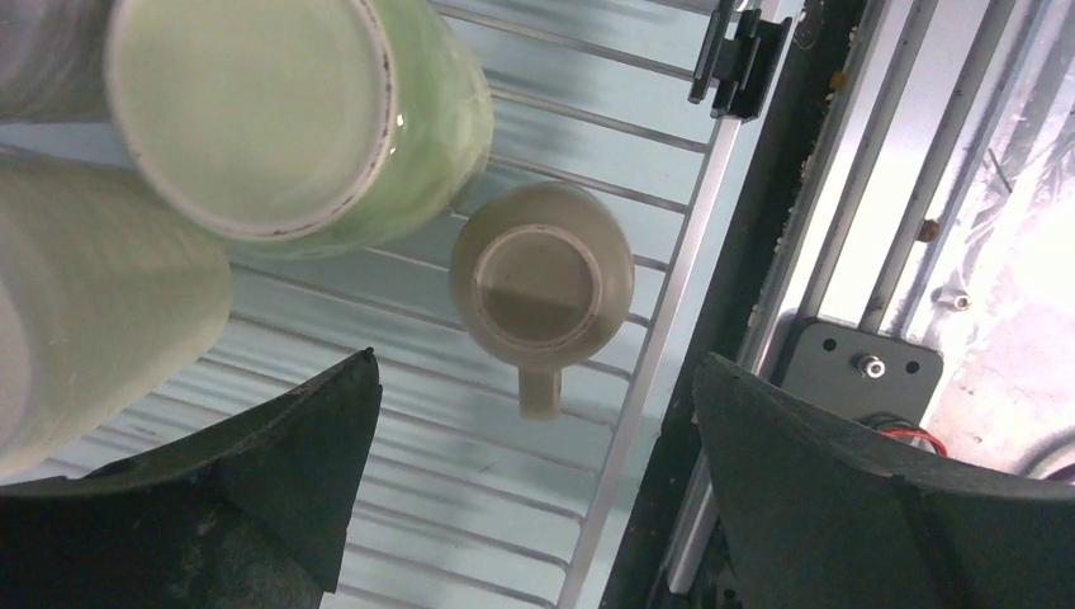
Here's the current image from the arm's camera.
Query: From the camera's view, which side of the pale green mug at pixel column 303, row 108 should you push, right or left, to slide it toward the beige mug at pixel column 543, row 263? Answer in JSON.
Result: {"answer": "left"}
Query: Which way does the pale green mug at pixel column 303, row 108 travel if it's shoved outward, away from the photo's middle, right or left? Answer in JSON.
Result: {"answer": "left"}
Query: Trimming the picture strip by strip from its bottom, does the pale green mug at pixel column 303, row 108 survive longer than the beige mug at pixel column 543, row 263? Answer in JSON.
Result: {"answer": "yes"}
